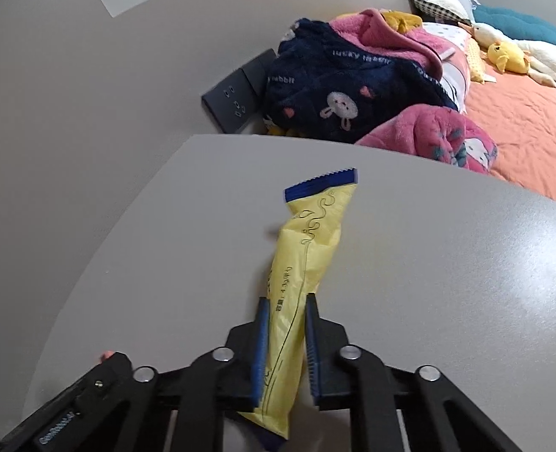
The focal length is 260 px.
From the lens, the point at x=203, y=158 is about 28.8 cm away.
The point at x=444, y=257 and the point at x=147, y=382 differ in depth, and the closer of them is the point at x=147, y=382.
The z-distance from the camera to the point at x=377, y=297 is 12.5 cm.
From where the picture was taken, the point at x=431, y=364 is about 9.3 cm away.
From the lens, the point at x=416, y=100 is about 26.0 cm away.
